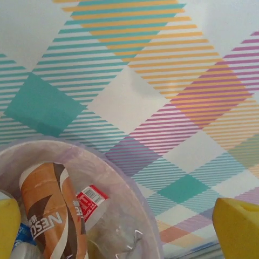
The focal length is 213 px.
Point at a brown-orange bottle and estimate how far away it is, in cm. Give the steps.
Position in the image: (47, 210)
Edge pixels: (28, 221), (79, 206)
Size in the image = √((79 - 28)² + (221 - 206)²) = 53 px
Physical size ≈ 5.6 cm
Depth = focal length · physical size / size in the image = 213 · 5.6 / 53 = 22.5 cm
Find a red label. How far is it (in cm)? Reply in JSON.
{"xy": [89, 199], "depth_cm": 29.7}
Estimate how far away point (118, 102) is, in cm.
31.1
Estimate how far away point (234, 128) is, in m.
0.359
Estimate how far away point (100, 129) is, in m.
0.343
